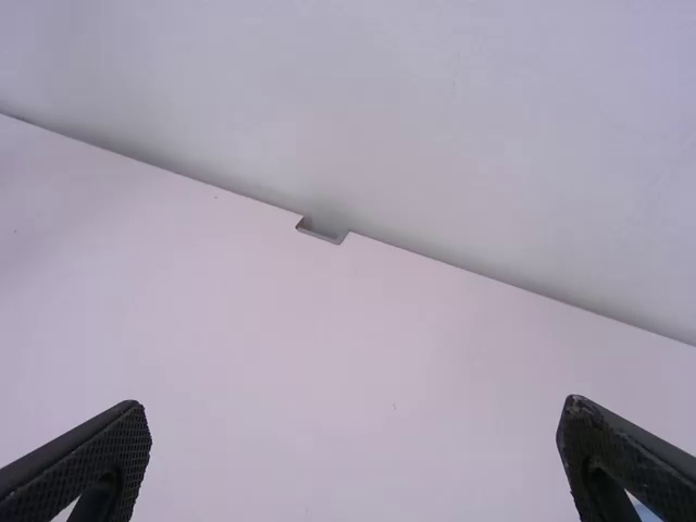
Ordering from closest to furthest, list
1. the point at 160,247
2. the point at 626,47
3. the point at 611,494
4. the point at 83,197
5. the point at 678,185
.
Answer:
the point at 611,494, the point at 626,47, the point at 678,185, the point at 160,247, the point at 83,197

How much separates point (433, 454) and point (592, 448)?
0.30 m

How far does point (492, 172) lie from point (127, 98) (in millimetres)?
495

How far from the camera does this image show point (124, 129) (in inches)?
24.72

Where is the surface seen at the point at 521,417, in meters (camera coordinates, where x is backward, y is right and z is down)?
(-0.388, 0.157, 0.138)

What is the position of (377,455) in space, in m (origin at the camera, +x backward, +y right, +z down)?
(-0.352, 0.024, 0.157)

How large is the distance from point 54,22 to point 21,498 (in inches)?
27.09

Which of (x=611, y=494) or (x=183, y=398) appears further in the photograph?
(x=183, y=398)

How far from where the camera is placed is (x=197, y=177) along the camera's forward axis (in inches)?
24.90

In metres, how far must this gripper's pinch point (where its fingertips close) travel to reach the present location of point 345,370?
0.32

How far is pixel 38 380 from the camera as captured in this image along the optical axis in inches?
14.62

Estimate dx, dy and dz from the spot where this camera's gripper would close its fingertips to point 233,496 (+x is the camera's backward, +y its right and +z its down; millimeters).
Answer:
(-225, -88, 139)

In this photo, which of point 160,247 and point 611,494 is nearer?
point 611,494

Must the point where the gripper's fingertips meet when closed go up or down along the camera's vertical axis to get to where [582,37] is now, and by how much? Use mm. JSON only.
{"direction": "up", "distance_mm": 221}

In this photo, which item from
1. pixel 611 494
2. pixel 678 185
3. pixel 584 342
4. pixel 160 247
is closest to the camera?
pixel 611 494

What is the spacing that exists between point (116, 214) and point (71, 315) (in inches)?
6.41

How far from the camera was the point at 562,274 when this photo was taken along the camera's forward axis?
495 mm

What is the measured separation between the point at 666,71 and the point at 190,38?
473 mm

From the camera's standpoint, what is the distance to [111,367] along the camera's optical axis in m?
0.39

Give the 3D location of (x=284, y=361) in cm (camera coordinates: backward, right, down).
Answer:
(-40.8, -6.2, 9.1)

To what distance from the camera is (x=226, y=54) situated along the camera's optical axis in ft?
1.58

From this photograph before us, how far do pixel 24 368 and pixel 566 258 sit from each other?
21.86 inches

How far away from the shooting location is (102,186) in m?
0.57

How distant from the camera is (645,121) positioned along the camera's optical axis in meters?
0.36

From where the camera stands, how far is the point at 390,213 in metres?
0.54

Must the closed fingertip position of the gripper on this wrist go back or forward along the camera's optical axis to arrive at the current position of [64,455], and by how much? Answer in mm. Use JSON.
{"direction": "back", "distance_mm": 26}

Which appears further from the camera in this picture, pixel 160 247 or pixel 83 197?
pixel 83 197
